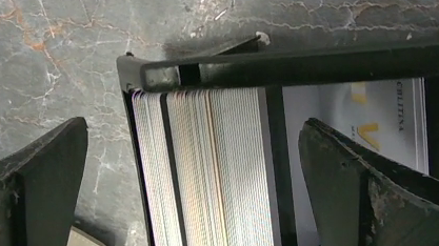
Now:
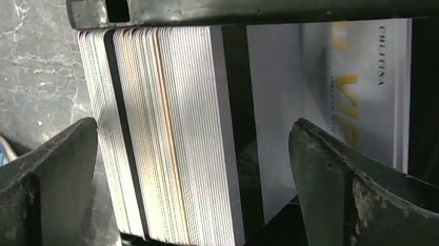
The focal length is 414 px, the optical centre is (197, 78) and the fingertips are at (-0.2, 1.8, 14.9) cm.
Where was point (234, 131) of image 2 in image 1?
[275, 178]
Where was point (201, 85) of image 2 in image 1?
[249, 137]
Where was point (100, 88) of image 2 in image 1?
[152, 145]
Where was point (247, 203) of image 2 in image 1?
out of view
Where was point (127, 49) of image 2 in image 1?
[180, 109]
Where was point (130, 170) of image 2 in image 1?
[177, 221]
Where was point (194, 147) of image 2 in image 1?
[240, 195]
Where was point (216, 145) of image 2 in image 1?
[261, 192]
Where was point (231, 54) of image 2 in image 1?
[271, 110]
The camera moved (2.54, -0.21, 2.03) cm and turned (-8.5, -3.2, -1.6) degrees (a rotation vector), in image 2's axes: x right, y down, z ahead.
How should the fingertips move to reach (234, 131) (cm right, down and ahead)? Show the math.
Same point in image 1: (275, 178)
Lens distortion: small
With the camera's turn undone = (275, 178) rotated by (8.5, 3.2, 1.6) degrees = (295, 118)
Parallax in x = 295 − 234 = 61 px
Pixels from centre = 295 − 197 = 98 px
Depth = (focal length × move right − pixels from centre × move ahead) ÷ parallax = (414 × 2.54 − 98 × 2.03) ÷ 61 = (1051.56 − 198.94) ÷ 61 = 852.62 ÷ 61 = 14.0 cm
Right of the camera = (x − centre x) × depth ÷ focal length = (234 − 197) × 14.0 ÷ 414 = 1.3 cm
Down from the camera = (y − centre y) × depth ÷ focal length = (131 − 78) × 14.0 ÷ 414 = 1.8 cm
Offset = (right, down, depth) − fingertips = (1.3, 1.8, 14.0) − (-0.2, 1.8, 14.9) = (1.5, 0.0, -0.9) cm
Between the fingers? yes
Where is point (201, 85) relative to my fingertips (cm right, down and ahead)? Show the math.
Same point in image 1: (249, 137)
Lens distortion: small
With the camera's turn undone = (249, 137) rotated by (8.5, 3.2, 1.6) degrees = (271, 77)
Parallax in x = 271 − 201 = 70 px
Pixels from centre = 271 − 197 = 74 px
Depth = (focal length × move right − pixels from centre × move ahead) ÷ parallax = (414 × 2.54 − 74 × 2.03) ÷ 70 = (1051.56 − 150.22) ÷ 70 = 901.34 ÷ 70 = 12.9 cm
Right of the camera = (x − centre x) × depth ÷ focal length = (201 − 197) × 12.9 ÷ 414 = 0.1 cm
Down from the camera = (y − centre y) × depth ÷ focal length = (85 − 78) × 12.9 ÷ 414 = 0.2 cm
Offset = (right, down, depth) − fingertips = (0.1, 0.2, 12.9) − (-0.2, 1.8, 14.9) = (0.3, -1.6, -2.0) cm
Between the fingers? no
